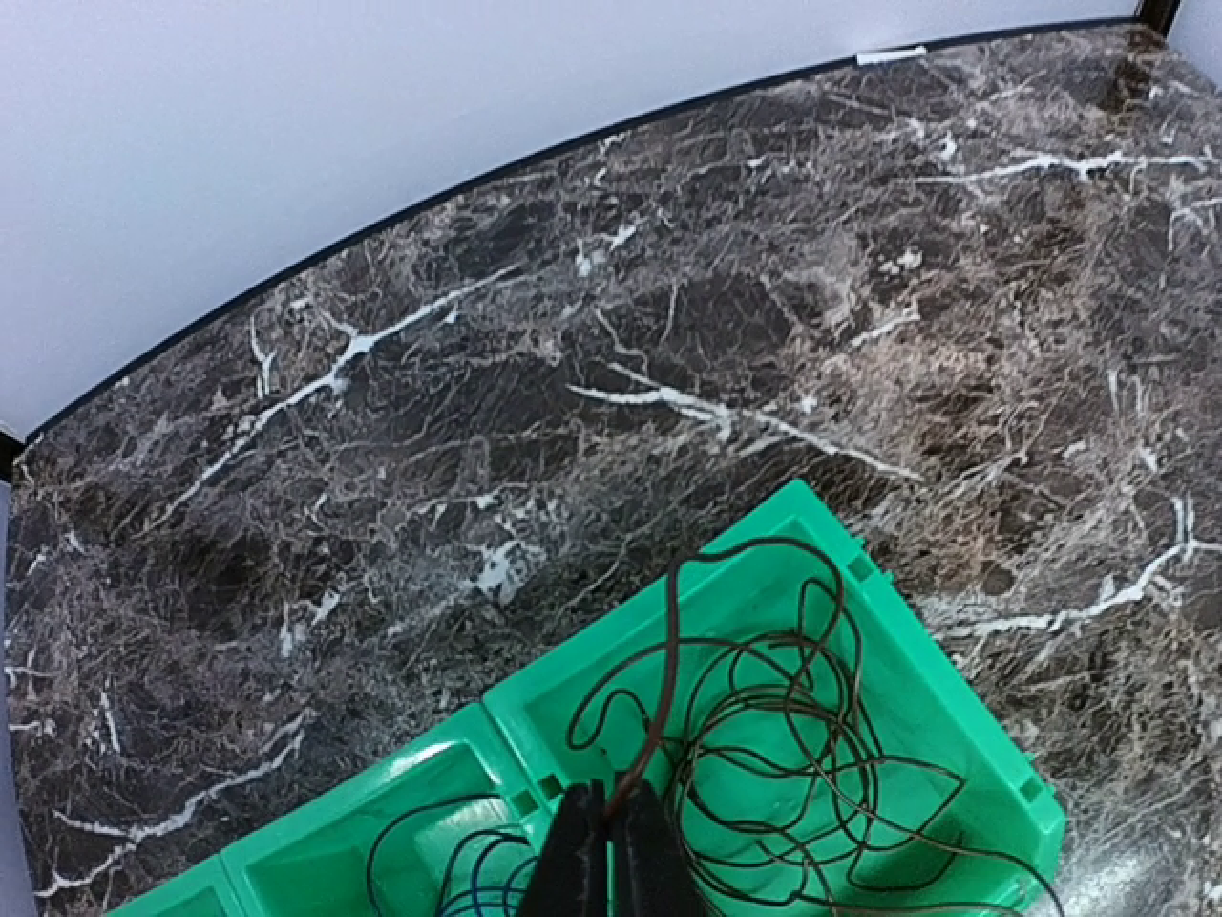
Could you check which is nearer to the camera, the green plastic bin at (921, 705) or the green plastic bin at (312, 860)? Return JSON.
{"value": "green plastic bin at (921, 705)"}
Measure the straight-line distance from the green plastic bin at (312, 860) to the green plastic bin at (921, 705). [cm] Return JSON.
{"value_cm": 22.6}
